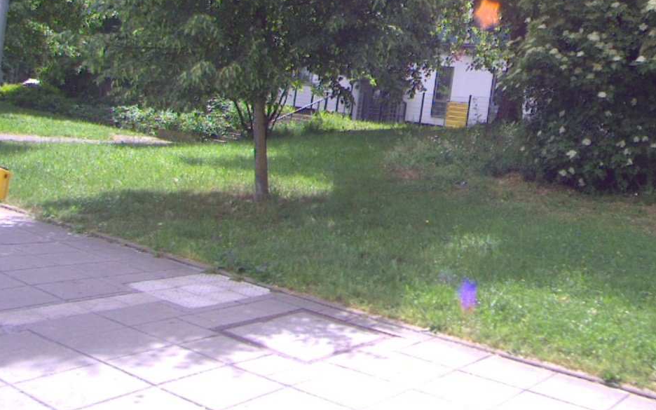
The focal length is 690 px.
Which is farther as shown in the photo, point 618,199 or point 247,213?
point 618,199

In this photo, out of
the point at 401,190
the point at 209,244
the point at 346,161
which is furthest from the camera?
the point at 346,161

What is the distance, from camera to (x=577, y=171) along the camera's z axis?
1109 cm

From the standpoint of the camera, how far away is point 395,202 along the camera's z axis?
34.1ft

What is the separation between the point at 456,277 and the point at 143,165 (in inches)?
326

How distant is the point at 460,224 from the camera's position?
8785mm

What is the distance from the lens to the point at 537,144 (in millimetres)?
12396

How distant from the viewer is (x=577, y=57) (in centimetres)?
1040

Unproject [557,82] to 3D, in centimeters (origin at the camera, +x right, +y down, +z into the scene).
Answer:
(378, -195, 1094)

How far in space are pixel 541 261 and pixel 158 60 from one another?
486cm

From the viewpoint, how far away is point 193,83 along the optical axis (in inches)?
300

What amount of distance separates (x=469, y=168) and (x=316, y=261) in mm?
7499

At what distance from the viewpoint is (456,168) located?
44.2 ft

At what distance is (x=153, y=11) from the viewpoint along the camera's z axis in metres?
8.51

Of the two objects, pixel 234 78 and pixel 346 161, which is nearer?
pixel 234 78

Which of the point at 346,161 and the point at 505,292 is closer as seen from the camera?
the point at 505,292

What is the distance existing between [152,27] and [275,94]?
151 centimetres

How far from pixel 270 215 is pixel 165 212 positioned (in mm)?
1362

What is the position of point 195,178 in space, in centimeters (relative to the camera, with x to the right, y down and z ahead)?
(-211, -43, 1192)

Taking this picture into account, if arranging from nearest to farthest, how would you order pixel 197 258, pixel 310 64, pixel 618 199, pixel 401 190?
pixel 197 258
pixel 310 64
pixel 618 199
pixel 401 190

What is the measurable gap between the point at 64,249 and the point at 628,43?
812 centimetres

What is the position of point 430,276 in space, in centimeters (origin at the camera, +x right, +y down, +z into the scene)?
(99, 67, 664)

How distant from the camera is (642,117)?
11.0m
